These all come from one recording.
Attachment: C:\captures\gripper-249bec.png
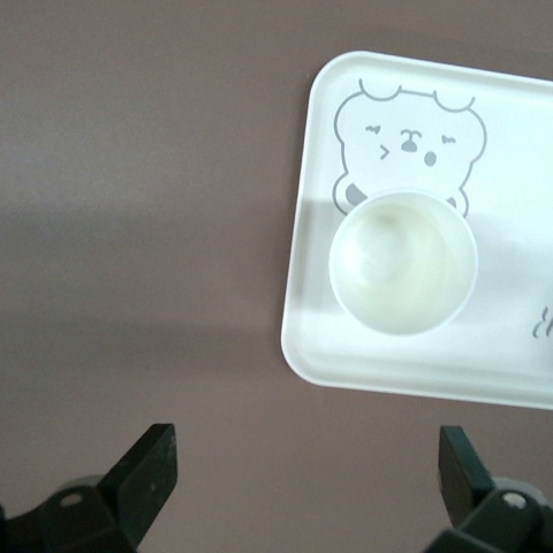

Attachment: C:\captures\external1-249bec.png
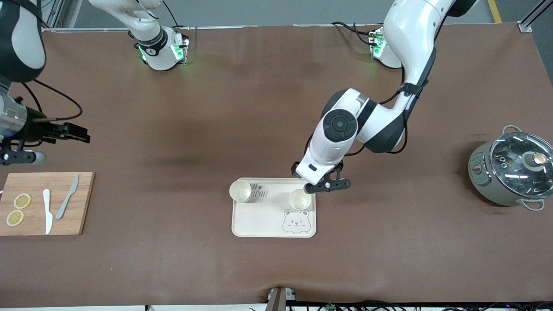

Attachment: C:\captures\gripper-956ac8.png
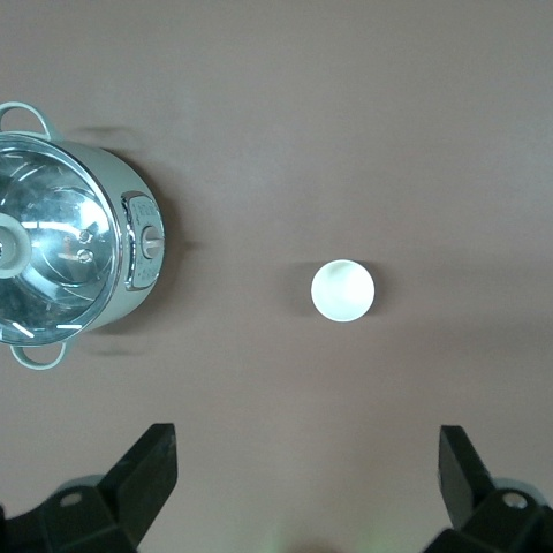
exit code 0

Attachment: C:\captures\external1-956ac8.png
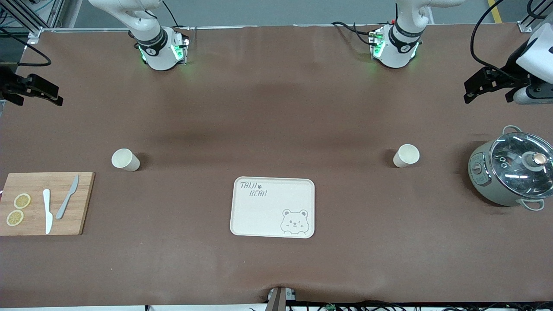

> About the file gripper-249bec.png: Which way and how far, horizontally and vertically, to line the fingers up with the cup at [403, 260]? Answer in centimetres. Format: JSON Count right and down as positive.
{"right_cm": 5.7, "down_cm": -6.3}
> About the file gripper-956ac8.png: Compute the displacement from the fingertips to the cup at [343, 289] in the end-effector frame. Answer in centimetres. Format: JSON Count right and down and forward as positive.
{"right_cm": 2.0, "down_cm": -1.9, "forward_cm": 38.5}
